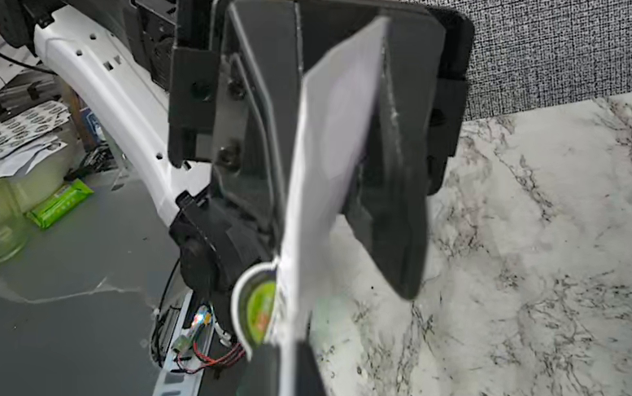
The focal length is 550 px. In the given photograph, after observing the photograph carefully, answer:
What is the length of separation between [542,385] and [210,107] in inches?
14.75

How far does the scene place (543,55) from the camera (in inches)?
29.39

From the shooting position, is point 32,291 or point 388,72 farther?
point 32,291

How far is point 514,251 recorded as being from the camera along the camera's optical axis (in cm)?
55.6

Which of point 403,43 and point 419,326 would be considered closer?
point 403,43

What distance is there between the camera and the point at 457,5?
0.71m

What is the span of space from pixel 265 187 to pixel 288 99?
0.03 metres

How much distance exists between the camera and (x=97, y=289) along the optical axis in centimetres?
67.3

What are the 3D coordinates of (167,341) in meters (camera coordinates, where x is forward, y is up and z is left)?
(0.583, -0.127, 0.152)

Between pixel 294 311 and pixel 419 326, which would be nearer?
pixel 294 311

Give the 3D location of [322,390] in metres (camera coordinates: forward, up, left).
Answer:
(0.086, -0.024, -0.001)

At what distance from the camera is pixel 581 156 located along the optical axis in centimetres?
63.1

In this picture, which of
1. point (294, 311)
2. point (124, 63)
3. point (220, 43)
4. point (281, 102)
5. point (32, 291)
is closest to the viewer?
point (294, 311)

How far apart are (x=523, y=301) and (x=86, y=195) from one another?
632mm

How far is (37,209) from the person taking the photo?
814mm

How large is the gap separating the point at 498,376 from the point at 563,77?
0.45 meters

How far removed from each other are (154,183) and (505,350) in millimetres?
312

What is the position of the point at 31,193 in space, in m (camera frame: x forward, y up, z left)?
(0.804, 0.010, 0.424)

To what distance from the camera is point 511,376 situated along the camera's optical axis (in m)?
0.47

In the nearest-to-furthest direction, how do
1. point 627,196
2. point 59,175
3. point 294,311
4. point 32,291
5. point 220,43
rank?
point 294,311
point 220,43
point 627,196
point 32,291
point 59,175

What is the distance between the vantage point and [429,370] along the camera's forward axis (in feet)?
1.60

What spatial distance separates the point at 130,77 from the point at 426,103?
0.35m

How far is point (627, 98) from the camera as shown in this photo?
2.267 ft
